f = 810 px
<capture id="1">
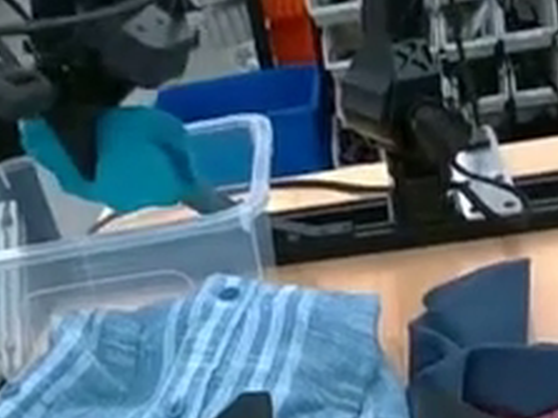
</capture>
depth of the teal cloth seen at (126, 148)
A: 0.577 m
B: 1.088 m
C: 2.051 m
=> A: 0.577 m
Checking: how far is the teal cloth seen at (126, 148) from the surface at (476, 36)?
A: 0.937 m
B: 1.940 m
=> B: 1.940 m
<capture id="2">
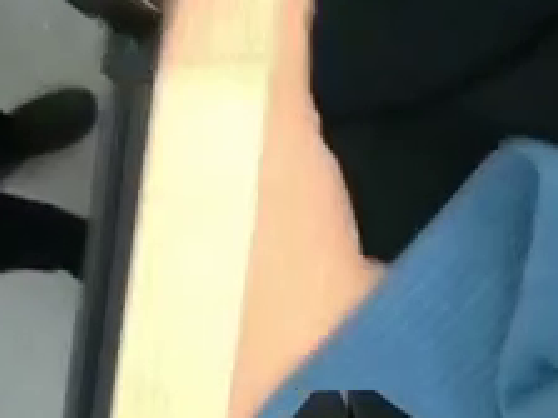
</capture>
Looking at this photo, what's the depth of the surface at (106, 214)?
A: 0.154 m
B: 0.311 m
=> B: 0.311 m
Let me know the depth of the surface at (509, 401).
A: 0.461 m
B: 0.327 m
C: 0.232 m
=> C: 0.232 m
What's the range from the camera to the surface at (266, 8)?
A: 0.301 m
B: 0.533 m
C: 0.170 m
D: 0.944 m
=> A: 0.301 m
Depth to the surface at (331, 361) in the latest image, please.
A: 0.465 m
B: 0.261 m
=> B: 0.261 m
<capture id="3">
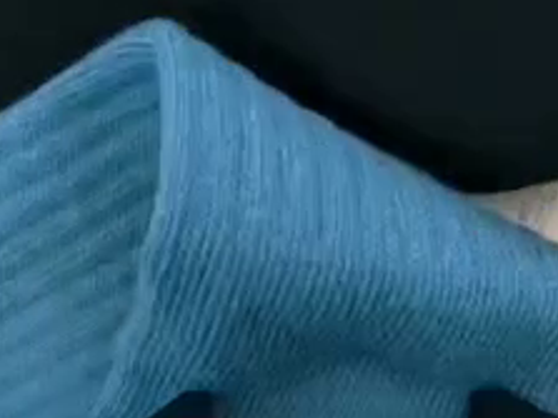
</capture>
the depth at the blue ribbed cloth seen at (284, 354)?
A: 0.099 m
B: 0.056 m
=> A: 0.099 m
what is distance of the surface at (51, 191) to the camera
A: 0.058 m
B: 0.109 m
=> B: 0.109 m
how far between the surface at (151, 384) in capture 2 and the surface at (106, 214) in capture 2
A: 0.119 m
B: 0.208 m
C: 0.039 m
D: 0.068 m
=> D: 0.068 m
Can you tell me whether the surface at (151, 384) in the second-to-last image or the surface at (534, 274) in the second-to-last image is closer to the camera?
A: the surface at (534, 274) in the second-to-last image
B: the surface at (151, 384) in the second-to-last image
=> A: the surface at (534, 274) in the second-to-last image
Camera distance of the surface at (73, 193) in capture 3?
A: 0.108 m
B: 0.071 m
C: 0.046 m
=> A: 0.108 m
